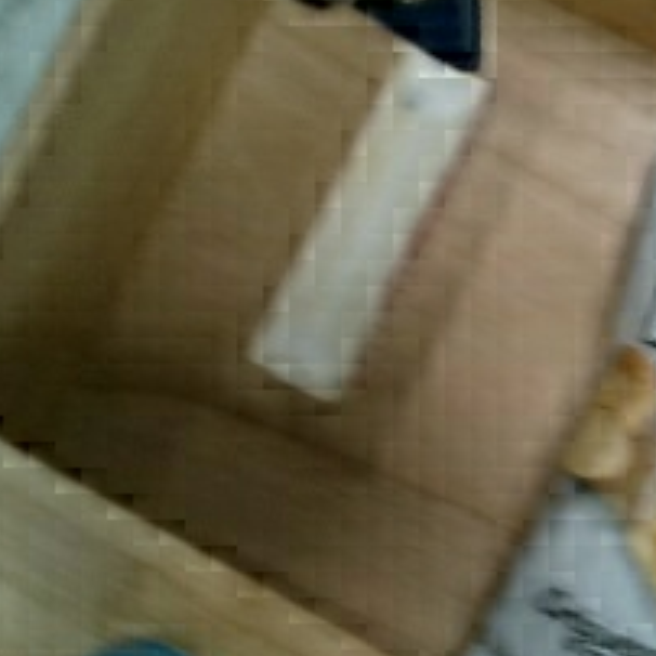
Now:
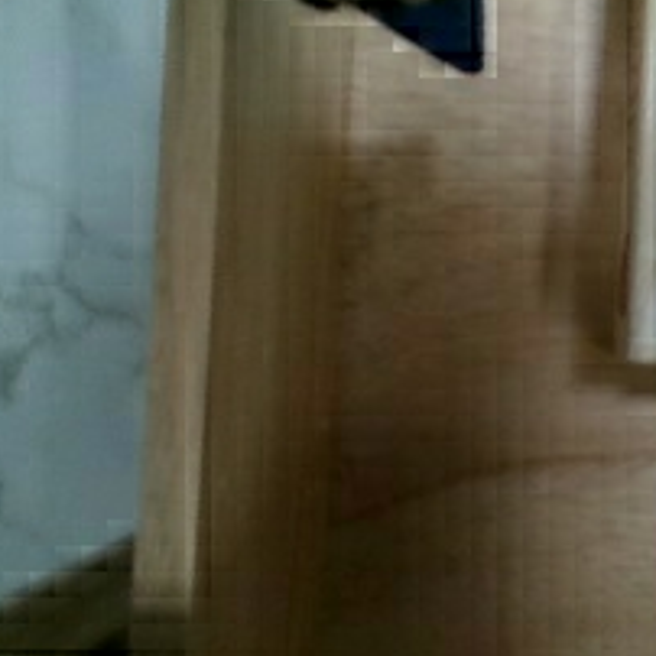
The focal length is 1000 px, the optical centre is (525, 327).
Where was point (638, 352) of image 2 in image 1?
[255, 356]
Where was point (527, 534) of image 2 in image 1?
[183, 440]
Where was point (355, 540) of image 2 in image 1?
[87, 400]
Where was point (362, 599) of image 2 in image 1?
[76, 434]
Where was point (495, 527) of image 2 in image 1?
[167, 428]
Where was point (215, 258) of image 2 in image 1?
[13, 211]
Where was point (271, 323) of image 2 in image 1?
[54, 254]
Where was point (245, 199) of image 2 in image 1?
[53, 189]
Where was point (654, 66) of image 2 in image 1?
[331, 210]
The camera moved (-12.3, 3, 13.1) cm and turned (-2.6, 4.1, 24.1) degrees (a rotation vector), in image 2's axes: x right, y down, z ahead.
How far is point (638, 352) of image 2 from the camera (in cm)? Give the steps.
In image 1: (255, 356)
Lens distortion: small
With the camera's turn undone = (255, 356) rotated by (2.6, -4.1, -24.1) degrees = (206, 437)
Shift in x = 206 - 638 = -432 px
Pixels from centre = 206 - 525 = -319 px
Depth = (focal length × move right - pixels from centre × move ahead) / shift = (1000 × (-12.3) - (-319) × 13.1) / (-432) = (-12300 - (-4178.9)) / (-432) = -8121.1 / (-432) = 18.8 cm
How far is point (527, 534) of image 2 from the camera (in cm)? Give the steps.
In image 1: (183, 440)
Lens distortion: small
With the camera's turn undone = (183, 440) rotated by (2.6, -4.1, -24.1) degrees = (175, 545)
Shift in x = 175 - 527 = -352 px
Pixels from centre = 175 - 525 = -350 px
Depth = (focal length × move right - pixels from centre × move ahead) / shift = (1000 × (-12.3) - (-350) × 13.1) / (-352) = (-12300 - (-4585)) / (-352) = -7715 / (-352) = 21.9 cm
